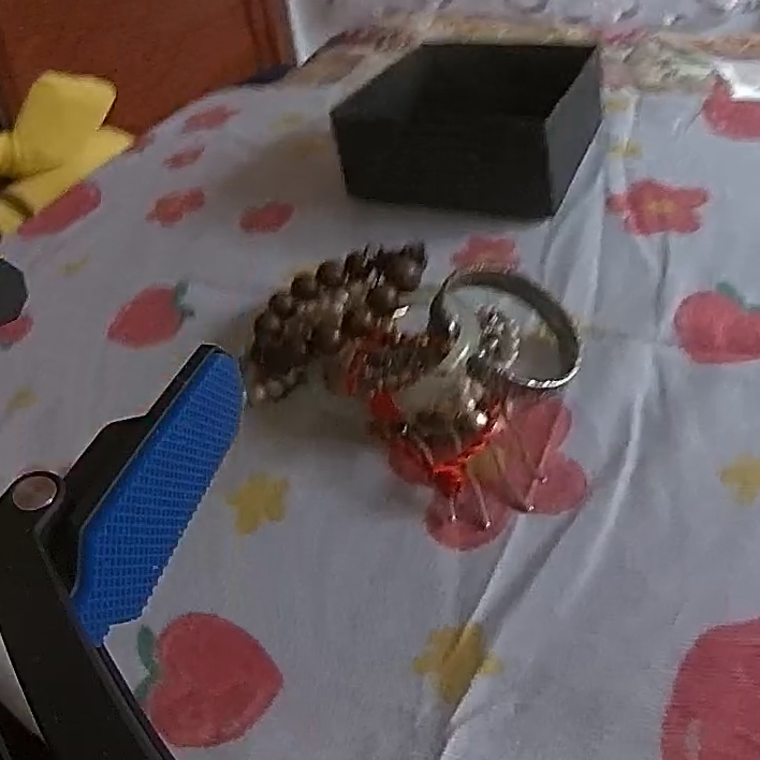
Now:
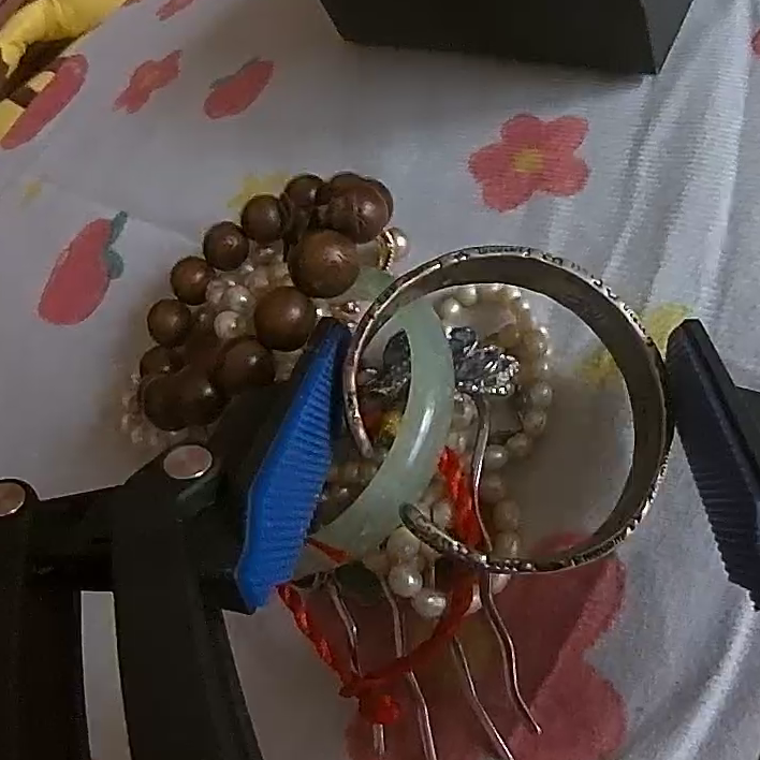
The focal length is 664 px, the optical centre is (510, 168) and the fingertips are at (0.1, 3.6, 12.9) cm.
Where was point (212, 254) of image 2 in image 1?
[297, 292]
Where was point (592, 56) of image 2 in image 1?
[514, 209]
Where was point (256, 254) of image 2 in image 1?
[327, 293]
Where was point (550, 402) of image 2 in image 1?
[519, 348]
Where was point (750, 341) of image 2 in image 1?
[614, 318]
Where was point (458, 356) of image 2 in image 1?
[480, 316]
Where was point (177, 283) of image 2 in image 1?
[276, 306]
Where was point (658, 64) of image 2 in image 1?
[554, 213]
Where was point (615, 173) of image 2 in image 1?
[535, 260]
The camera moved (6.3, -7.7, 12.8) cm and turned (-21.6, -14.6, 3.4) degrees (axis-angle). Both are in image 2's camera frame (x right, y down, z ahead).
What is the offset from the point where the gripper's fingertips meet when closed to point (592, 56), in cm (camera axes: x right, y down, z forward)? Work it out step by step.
In image 1: (514, 209)
Lens distortion: small
Without the rotation = (514, 209) rotated by (21.6, 14.6, -3.4) degrees = (689, -59)
Disparity in y = -59 − 56 = -115 px
Pixels from centre = -59 − 168 = -227 px
Depth = (focal length × move down − pixels from centre × move ahead) ÷ disparity = (664 × (-7.7) − (-227) × 12.8) ÷ (-115) = (-5112.8 − (-2905.6)) ÷ (-115) = -2207.2 ÷ (-115) = 19.2 cm
Right of the camera = (x − centre x) × depth ÷ focal length = (592 − 510) × 19.2 ÷ 664 = 2.4 cm
Down from the camera = (y − centre y) × depth ÷ focal length = (56 − 168) × 19.2 ÷ 664 = -3.2 cm
Offset = (right, down, depth) − fingertips = (2.4, -3.2, 19.2) − (0.1, 3.6, 12.9) = (2.3, -6.8, 6.3) cm
Is that point where the fingertips would close? no
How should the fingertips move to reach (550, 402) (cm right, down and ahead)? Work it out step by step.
In image 1: (519, 348)
Lens distortion: small
Without the rotation = (519, 348) rotated by (21.6, 14.6, -3.4) degrees = (695, 88)
Disparity in y = 88 − 402 = -314 px
Pixels from centre = 88 − 168 = -80 px
Depth = (focal length × move down − pixels from centre × move ahead) ÷ disparity = (664 × (-7.7) − (-80) × 12.8) ÷ (-314) = (-5112.8 − (-1024)) ÷ (-314) = -4088.8 ÷ (-314) = 13.0 cm
Right of the camera ≈ 0.8 cm
Down from the camera ≈ 4.8 cm
Offset = (right, down, depth) − fingertips = (0.8, 4.8, 13.0) − (0.1, 3.6, 12.9) = (0.7, 1.2, 0.1) cm
Is that point where the fingertips would close? maybe
